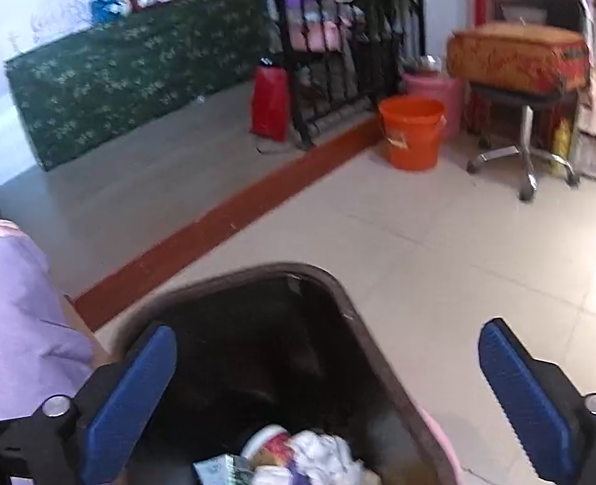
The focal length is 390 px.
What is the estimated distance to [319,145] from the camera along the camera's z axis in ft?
5.30

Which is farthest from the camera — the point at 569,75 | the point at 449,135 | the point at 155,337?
the point at 449,135

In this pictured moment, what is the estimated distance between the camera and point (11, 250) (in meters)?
0.38

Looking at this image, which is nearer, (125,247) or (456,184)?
(125,247)

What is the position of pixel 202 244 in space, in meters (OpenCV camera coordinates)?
(-0.339, 0.009, 1.358)

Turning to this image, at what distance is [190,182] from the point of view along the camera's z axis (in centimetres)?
155.1

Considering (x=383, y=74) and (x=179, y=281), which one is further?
(x=383, y=74)

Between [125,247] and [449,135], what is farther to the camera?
[449,135]

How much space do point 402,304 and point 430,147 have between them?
31.08 inches

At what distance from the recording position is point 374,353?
268mm

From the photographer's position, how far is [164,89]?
231.4 cm

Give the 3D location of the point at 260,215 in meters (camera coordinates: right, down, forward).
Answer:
(-0.145, -0.102, 1.507)

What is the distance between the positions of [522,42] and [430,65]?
0.74m

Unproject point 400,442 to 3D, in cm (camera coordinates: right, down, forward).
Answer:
(6.7, 13.8, 23.8)

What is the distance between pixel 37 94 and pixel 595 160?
2.89m

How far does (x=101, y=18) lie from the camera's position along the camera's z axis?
6.831ft

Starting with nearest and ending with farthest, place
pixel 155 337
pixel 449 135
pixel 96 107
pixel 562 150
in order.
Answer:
pixel 155 337 → pixel 562 150 → pixel 449 135 → pixel 96 107

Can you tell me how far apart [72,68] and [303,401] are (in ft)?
7.52

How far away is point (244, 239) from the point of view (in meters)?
1.41

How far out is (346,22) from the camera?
5.155ft

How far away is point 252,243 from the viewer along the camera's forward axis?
4.557 ft

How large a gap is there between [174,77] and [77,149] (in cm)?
78.3

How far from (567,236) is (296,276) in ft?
3.96
